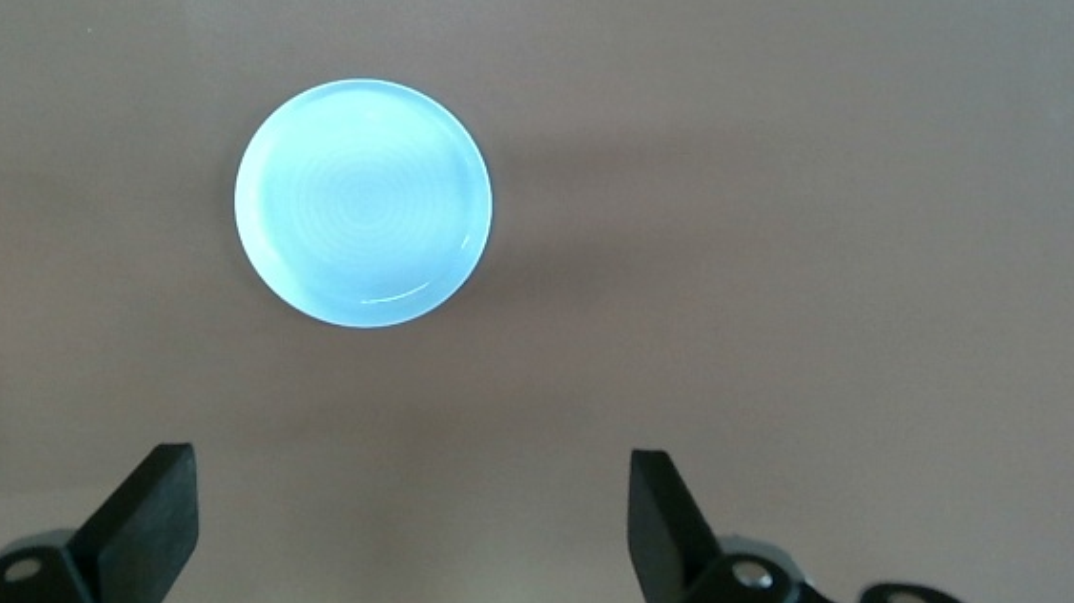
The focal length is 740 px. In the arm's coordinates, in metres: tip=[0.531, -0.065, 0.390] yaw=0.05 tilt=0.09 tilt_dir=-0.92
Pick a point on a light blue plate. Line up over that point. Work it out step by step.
Light blue plate: at (363, 195)
Spot straight below the gripper: (421, 178)
Gap right in the image: about -0.043 m
Gap up in the image: about -0.012 m
Image right, in the arm's axes = (cos(yaw), sin(yaw)) = (cos(0.05), sin(0.05)) = (0.999, 0.050)
Image up, in the arm's axes = (-sin(yaw), cos(yaw)) = (-0.050, 0.999)
Move = gap right * image right + gap up * image up = -0.043 * (0.999, 0.050) + (-0.012) * (-0.050, 0.999) = (-0.042, -0.014) m
Target = tip + move = (0.531, -0.065) + (-0.042, -0.014) = (0.489, -0.079) m
Length of the move = sqrt((-0.042)^2 + (-0.014)^2) = 0.044 m
Lined up before the move (within 0.02 m)? 0.044 >= 0.02, so no
